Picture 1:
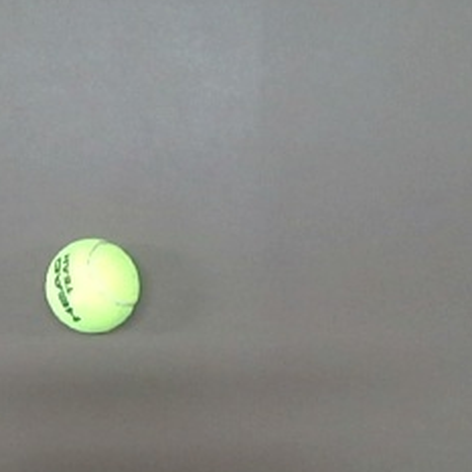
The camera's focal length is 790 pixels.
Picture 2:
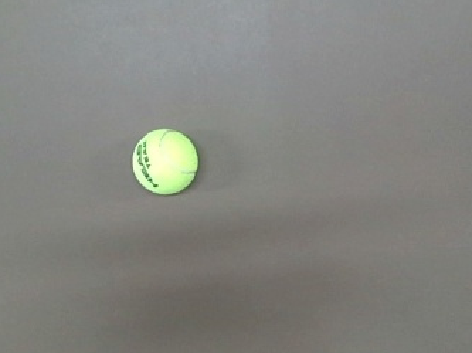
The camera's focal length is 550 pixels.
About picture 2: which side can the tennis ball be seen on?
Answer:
left
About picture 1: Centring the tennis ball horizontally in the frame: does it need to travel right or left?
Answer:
right
